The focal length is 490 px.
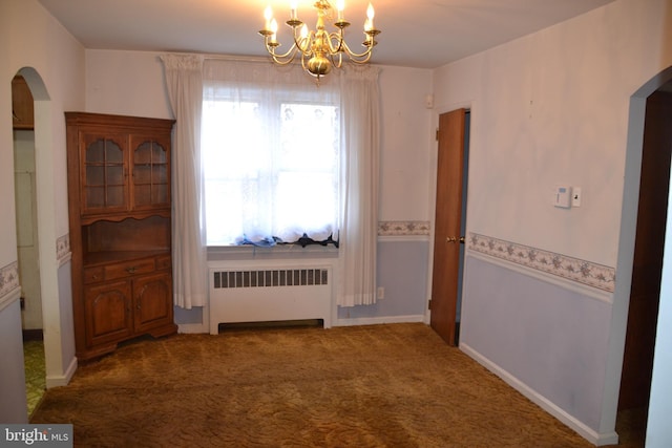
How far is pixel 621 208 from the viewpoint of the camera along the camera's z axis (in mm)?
2650

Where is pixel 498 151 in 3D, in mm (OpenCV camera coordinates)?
(1234, -551, 3730)

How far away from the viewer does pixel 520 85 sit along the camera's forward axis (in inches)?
136

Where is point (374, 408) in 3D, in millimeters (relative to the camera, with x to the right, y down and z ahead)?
(248, 1197, 3178)

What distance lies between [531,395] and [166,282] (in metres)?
3.04

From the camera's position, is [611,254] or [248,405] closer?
[611,254]

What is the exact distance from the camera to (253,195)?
438cm

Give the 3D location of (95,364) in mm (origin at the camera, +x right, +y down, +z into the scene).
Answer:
(-1842, 1075, 3748)

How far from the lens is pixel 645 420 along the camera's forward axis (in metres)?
3.15

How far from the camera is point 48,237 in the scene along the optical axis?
3.23 m

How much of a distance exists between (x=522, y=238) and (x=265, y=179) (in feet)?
7.24

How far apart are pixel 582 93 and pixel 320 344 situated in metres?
2.80

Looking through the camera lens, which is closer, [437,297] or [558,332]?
[558,332]

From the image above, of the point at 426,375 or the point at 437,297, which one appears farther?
the point at 437,297

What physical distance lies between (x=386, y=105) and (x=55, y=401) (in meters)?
3.56

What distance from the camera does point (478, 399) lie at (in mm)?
3340

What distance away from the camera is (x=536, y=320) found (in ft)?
10.9

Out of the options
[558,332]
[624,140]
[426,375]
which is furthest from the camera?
[426,375]

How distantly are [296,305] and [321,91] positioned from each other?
1.99 meters

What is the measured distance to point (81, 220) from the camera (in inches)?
144

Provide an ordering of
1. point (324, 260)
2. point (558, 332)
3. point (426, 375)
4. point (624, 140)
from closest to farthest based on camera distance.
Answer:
1. point (624, 140)
2. point (558, 332)
3. point (426, 375)
4. point (324, 260)

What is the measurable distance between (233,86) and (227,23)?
3.31 ft

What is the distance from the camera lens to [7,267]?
8.06ft
